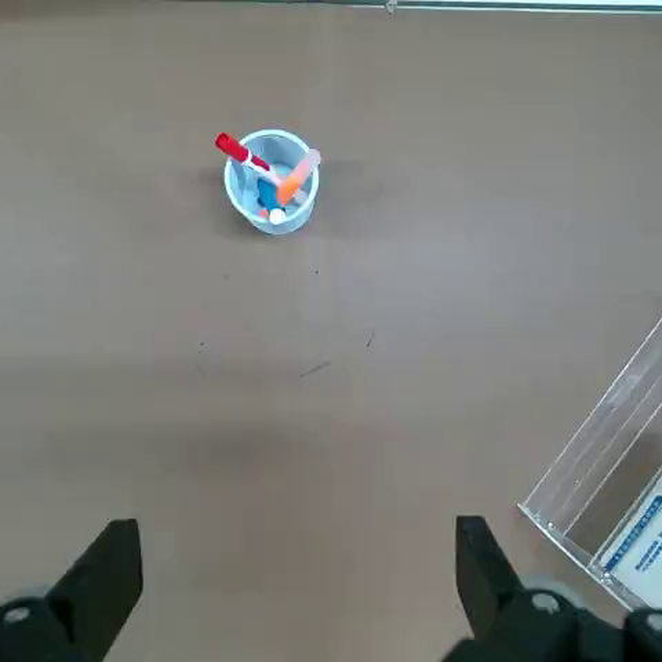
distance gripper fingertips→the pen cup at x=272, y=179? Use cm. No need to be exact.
44 cm

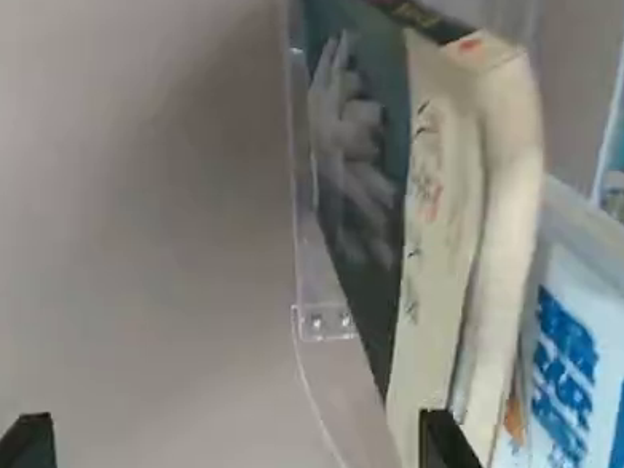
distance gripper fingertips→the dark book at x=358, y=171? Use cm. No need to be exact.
14 cm

